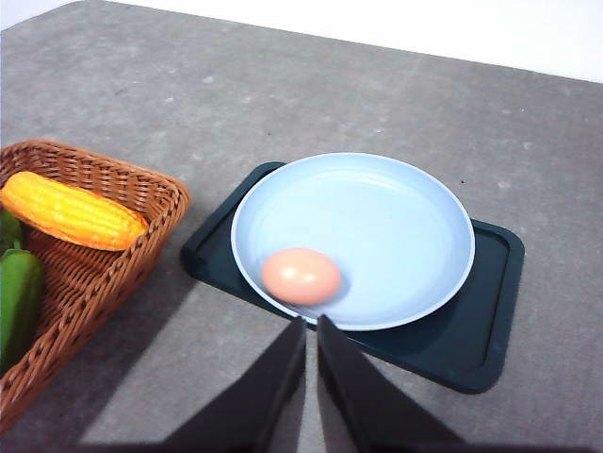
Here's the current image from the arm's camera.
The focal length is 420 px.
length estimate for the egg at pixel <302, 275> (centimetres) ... 5.8
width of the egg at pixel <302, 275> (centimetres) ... 4.1
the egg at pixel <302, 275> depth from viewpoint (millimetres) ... 303
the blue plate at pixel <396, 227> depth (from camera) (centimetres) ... 38.0
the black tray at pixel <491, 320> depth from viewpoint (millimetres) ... 322
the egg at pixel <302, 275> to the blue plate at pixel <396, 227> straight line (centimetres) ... 11.7
